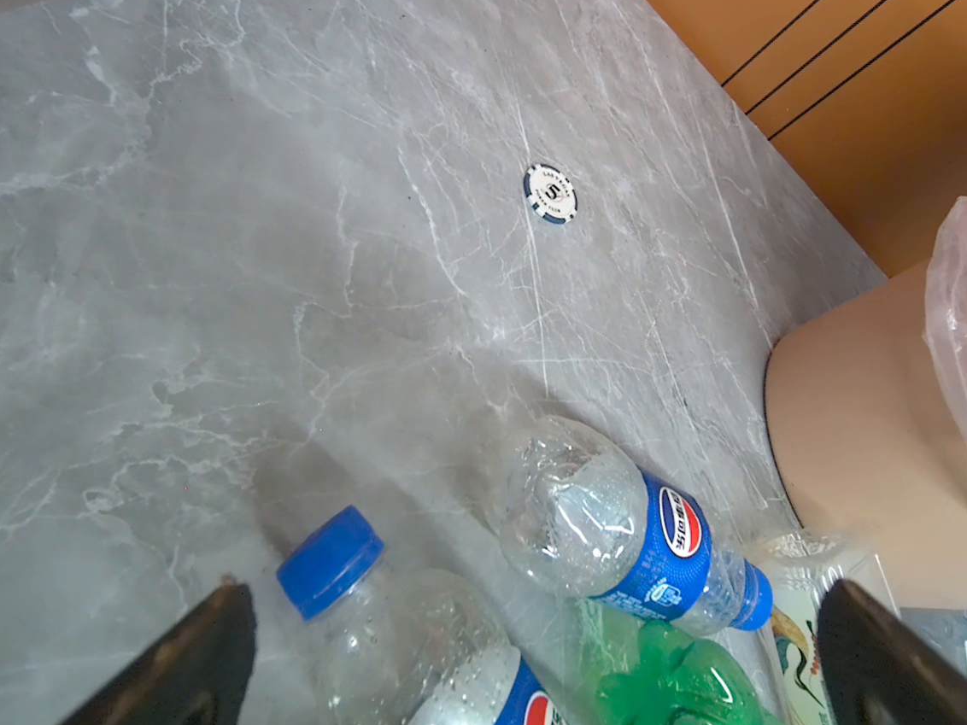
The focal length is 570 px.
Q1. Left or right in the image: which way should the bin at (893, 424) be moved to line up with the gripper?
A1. Left

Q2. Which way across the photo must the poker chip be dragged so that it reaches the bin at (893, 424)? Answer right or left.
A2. Right

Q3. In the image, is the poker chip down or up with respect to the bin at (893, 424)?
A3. Up

